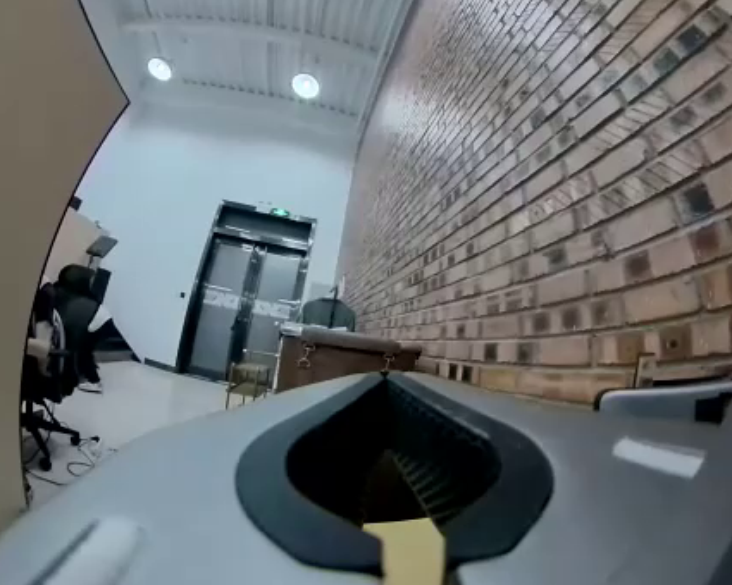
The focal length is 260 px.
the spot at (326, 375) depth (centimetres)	69.6
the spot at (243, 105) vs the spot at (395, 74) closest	spot at (395, 74)
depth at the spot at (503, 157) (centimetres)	61.6
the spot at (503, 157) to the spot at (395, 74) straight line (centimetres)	288.6
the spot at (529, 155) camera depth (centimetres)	51.9
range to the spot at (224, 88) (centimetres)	414.7
